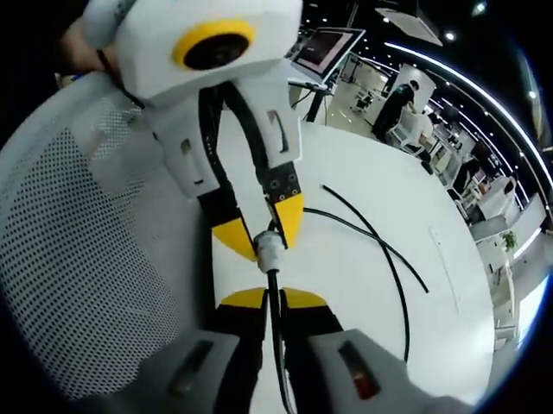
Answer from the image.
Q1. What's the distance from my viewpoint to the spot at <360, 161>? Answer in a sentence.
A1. The spot at <360, 161> has a depth from the camera of 497 millimeters.

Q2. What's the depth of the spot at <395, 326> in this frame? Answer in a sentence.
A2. From where the picture was taken, the spot at <395, 326> is about 212 millimeters away.

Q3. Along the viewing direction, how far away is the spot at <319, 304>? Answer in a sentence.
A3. Relative to the camera, the spot at <319, 304> sits at a depth of 85 millimeters.

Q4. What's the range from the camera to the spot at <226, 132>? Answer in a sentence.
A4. The spot at <226, 132> has a depth from the camera of 404 millimeters.

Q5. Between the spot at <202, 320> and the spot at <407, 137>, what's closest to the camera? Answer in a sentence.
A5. Measured from the camera, the closer of the spot at <202, 320> and the spot at <407, 137> is the spot at <202, 320>.

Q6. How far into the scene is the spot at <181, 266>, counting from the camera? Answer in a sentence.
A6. Relative to the camera, the spot at <181, 266> sits at a depth of 201 millimeters.

